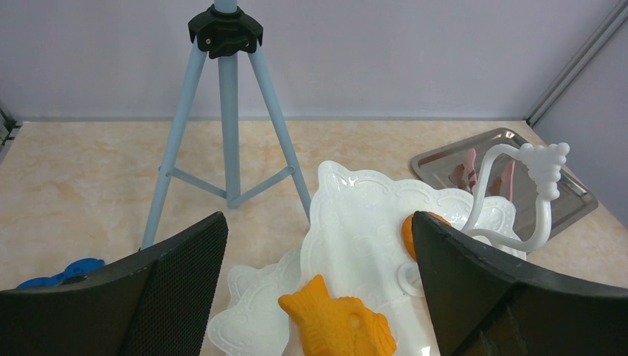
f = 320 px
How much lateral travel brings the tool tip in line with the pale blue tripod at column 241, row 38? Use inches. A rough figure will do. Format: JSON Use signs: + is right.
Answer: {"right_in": -3}
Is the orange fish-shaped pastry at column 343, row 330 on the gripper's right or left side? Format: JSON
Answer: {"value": "right"}
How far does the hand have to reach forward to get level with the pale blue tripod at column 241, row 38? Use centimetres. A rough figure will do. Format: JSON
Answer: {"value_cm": 19}
